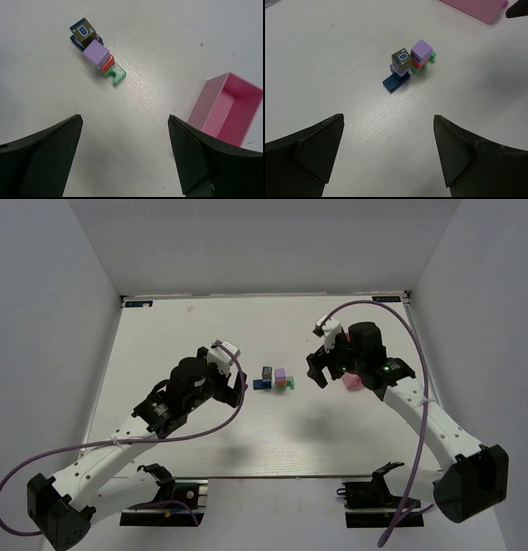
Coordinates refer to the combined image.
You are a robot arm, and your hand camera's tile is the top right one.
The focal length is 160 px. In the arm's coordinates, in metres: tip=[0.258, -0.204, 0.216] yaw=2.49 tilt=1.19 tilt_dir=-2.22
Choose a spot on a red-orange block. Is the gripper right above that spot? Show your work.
Red-orange block: pixel (417, 64)
Going straight down, the gripper lands at: (392, 136)
Error right in the picture: about 0.051 m
Error up in the picture: about 0.138 m
Picture right, in the arm's axes = (cos(yaw), sin(yaw)) = (cos(2.49), sin(2.49)) = (-0.795, 0.606)
Picture up, in the arm's axes = (-sin(yaw), cos(yaw)) = (-0.606, -0.795)
Move = error right * picture right + error up * picture up = 0.051 * (-0.795, 0.606) + 0.138 * (-0.606, -0.795) = (-0.124, -0.079) m
Target = tip + move = (0.258, -0.204) + (-0.124, -0.079) = (0.134, -0.283) m
Distance to move = sqrt((-0.124)^2 + (-0.079)^2) = 0.147 m
Lined up (within 0.02 m)? 0.147 >= 0.02, so no
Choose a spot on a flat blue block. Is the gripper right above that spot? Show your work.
Flat blue block: pixel (394, 82)
Going straight down, the gripper lands at: (392, 136)
Error right in the picture: about 0.005 m
Error up in the picture: about 0.119 m
Picture right, in the arm's axes = (cos(yaw), sin(yaw)) = (cos(2.49), sin(2.49)) = (-0.795, 0.606)
Picture up, in the arm's axes = (-sin(yaw), cos(yaw)) = (-0.606, -0.795)
Move = error right * picture right + error up * picture up = 0.005 * (-0.795, 0.606) + 0.119 * (-0.606, -0.795) = (-0.076, -0.092) m
Target = tip + move = (0.258, -0.204) + (-0.076, -0.092) = (0.182, -0.296) m
Distance to move = sqrt((-0.076)^2 + (-0.092)^2) = 0.119 m
Lined up (within 0.02 m)? 0.119 >= 0.02, so no
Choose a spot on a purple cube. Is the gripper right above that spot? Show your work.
Purple cube: pixel (422, 50)
Going straight down, the gripper lands at: (392, 136)
Error right in the picture: about 0.056 m
Error up in the picture: about 0.148 m
Picture right, in the arm's axes = (cos(yaw), sin(yaw)) = (cos(2.49), sin(2.49)) = (-0.795, 0.606)
Picture up, in the arm's axes = (-sin(yaw), cos(yaw)) = (-0.606, -0.795)
Move = error right * picture right + error up * picture up = 0.056 * (-0.795, 0.606) + 0.148 * (-0.606, -0.795) = (-0.134, -0.084) m
Target = tip + move = (0.258, -0.204) + (-0.134, -0.084) = (0.124, -0.288) m
Distance to move = sqrt((-0.134)^2 + (-0.084)^2) = 0.158 m
Lined up (within 0.02 m)? 0.158 >= 0.02, so no
